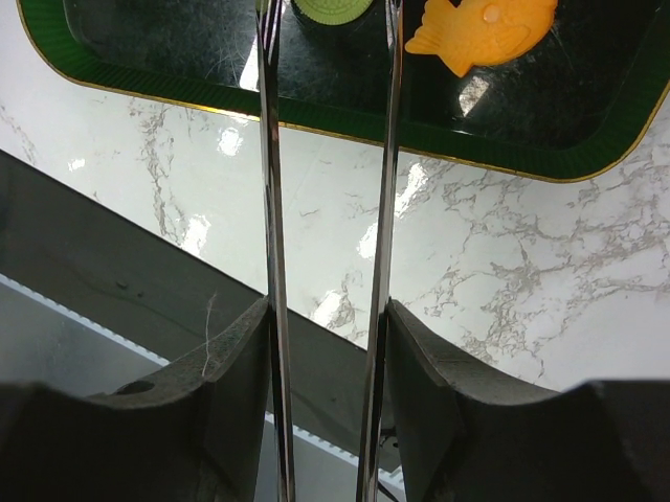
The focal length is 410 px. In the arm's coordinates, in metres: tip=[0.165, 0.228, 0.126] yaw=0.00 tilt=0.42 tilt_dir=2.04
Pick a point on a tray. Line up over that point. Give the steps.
Tray: pixel (557, 114)
Going straight down, the gripper lands at: (367, 197)
Error right in the image ≈ 0.095 m
Error up in the image ≈ 0.053 m
Image right, in the arm's axes = (cos(yaw), sin(yaw)) = (cos(0.00), sin(0.00)) = (1.000, 0.000)
Image up, in the arm's axes = (-sin(yaw), cos(yaw)) = (0.000, 1.000)
Move = error right · image right + error up · image up = 0.095 · (1.000, 0.000) + 0.053 · (0.000, 1.000) = (0.095, 0.053) m
Goal = tip + move = (0.165, 0.228) + (0.095, 0.053) = (0.260, 0.281) m
Distance to move = √(0.095² + 0.053²) = 0.109 m
Lined up already (within 0.02 m)? 0.109 ≥ 0.02, so no
